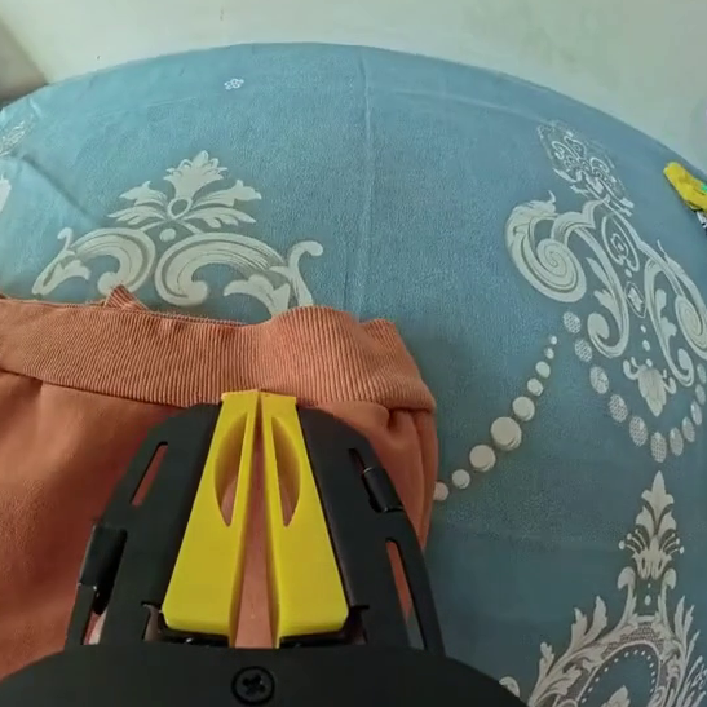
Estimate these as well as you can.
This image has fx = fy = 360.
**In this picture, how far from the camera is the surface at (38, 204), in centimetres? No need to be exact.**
31

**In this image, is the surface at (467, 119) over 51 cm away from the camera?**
No.

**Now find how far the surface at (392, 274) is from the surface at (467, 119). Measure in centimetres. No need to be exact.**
26

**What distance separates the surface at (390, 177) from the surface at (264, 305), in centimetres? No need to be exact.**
18

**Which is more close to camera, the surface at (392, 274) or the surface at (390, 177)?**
surface at (392, 274)

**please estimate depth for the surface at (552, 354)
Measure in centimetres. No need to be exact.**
27

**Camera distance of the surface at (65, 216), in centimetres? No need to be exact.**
30

